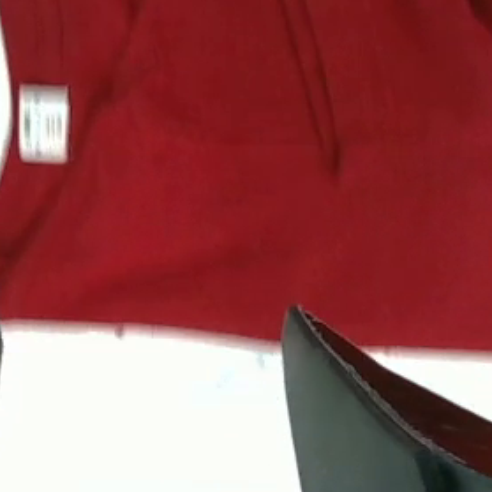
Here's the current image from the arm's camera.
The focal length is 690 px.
**Question:** Sanity check: how long is the white label @ [43, 106] really?
A) 3.3 centimetres
B) 12.6 centimetres
C) 24.4 centimetres
D) 6.5 centimetres
**Answer:** A

**Question:** I'd like to know the distance between the white label @ [43, 106] and the red cloth @ [376, 59].
A) 43.6 centimetres
B) 14.3 centimetres
C) 76.1 centimetres
D) 25.0 centimetres
**Answer:** B

**Question:** For a two-finger grasp, how wide is the white label @ [43, 106]?
A) 0.2 centimetres
B) 2.1 centimetres
C) 0.5 centimetres
D) 1.0 centimetres
**Answer:** B

